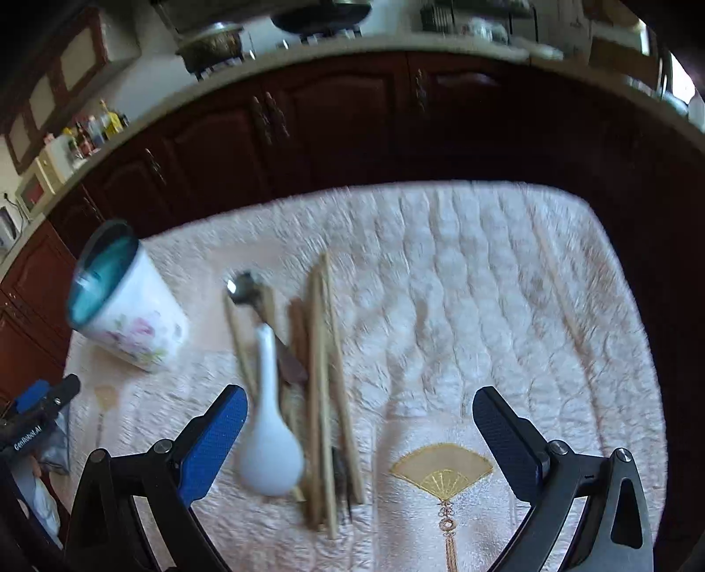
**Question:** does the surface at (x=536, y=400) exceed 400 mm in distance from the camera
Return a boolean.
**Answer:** false

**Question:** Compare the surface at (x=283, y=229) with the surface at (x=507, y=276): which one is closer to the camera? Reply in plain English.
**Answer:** The surface at (x=507, y=276) is closest.

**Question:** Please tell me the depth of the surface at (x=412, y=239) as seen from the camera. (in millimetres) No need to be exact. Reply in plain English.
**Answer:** The surface at (x=412, y=239) sits about 302 mm away.

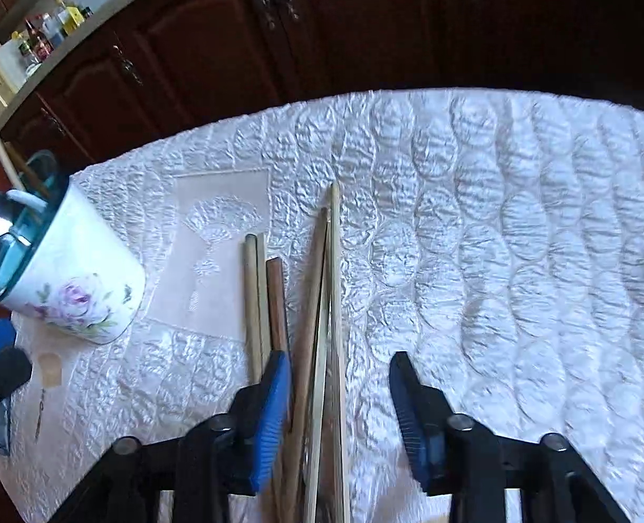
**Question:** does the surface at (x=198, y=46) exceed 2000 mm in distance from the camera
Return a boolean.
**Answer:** false

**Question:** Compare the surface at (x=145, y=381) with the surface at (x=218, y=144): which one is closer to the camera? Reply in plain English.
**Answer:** The surface at (x=145, y=381) is closest.

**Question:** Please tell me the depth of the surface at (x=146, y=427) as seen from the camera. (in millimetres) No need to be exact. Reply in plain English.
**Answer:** The surface at (x=146, y=427) sits about 186 mm away.

